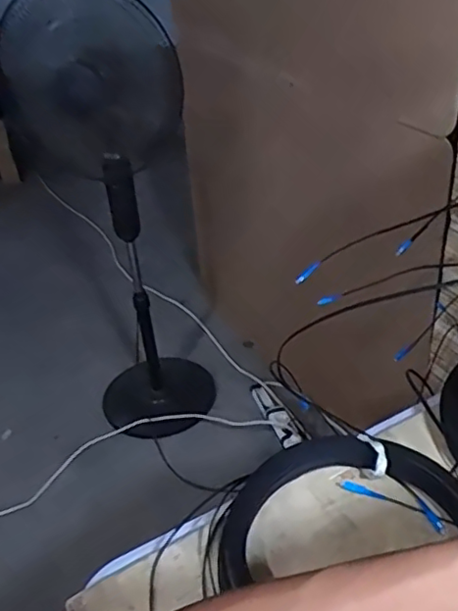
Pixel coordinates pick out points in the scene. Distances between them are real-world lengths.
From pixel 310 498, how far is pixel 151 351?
5.100 feet

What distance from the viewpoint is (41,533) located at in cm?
163.9

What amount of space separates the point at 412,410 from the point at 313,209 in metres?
1.236

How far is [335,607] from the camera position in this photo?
12.70 inches

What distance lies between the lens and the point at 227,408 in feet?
6.642

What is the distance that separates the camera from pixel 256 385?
207.1 cm

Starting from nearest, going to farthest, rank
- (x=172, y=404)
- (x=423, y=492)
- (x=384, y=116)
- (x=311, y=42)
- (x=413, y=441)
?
(x=423, y=492) → (x=413, y=441) → (x=311, y=42) → (x=384, y=116) → (x=172, y=404)

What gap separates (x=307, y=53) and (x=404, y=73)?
309 mm

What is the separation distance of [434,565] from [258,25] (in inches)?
54.31

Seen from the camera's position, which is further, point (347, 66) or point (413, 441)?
point (347, 66)

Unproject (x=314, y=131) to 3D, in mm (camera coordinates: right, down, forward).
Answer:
(249, -499, 1779)

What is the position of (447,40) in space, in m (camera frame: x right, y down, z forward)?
(0.607, -0.730, 1.694)

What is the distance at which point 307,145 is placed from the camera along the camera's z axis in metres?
1.824

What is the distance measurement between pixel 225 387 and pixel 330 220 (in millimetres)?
678

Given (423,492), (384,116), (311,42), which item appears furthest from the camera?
(384,116)

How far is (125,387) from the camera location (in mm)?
2054

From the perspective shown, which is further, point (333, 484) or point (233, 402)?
point (233, 402)

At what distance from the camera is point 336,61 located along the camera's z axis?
161.1 centimetres

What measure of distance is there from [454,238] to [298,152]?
2.543 feet

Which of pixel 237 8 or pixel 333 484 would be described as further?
pixel 237 8

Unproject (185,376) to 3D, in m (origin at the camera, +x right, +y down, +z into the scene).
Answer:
(-0.147, 0.247, 2.111)

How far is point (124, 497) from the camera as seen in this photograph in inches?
66.36

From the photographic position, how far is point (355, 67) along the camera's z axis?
5.385ft
